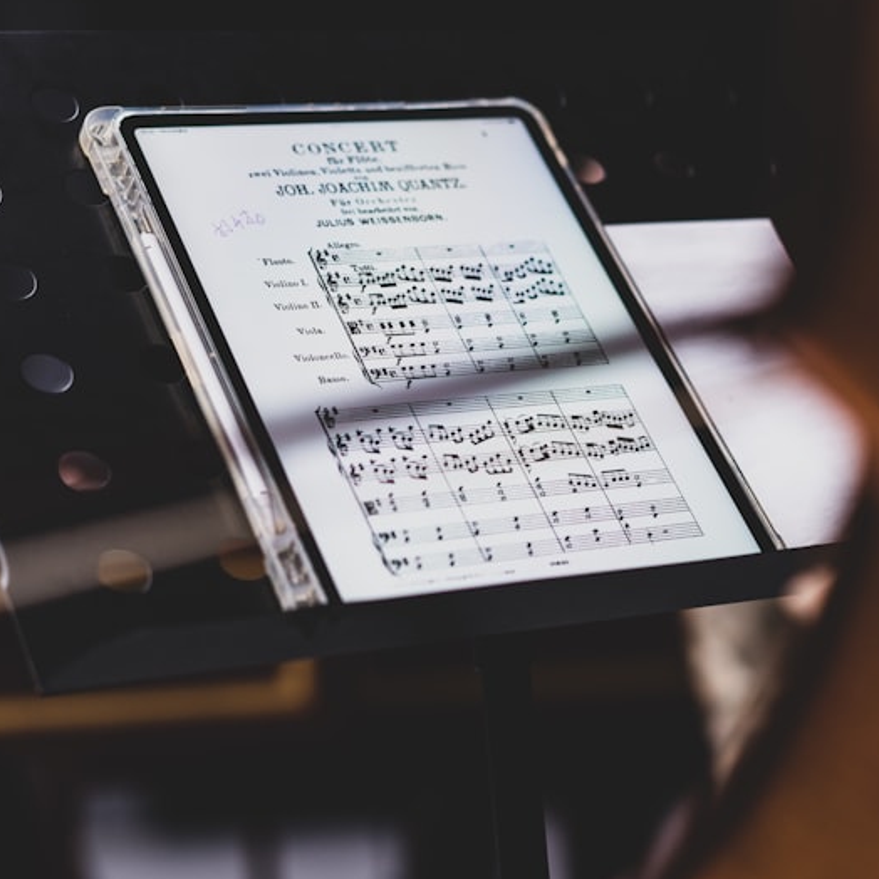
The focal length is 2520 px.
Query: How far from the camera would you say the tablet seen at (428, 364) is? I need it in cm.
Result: 108.2 centimetres.
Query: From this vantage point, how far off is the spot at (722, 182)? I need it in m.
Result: 1.228 metres.
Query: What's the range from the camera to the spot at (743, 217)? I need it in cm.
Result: 122.3 centimetres.
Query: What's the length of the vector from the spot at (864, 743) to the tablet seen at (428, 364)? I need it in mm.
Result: 426 millimetres.
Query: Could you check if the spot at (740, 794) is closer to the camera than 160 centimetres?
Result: Yes.
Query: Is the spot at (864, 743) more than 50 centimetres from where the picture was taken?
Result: Yes.
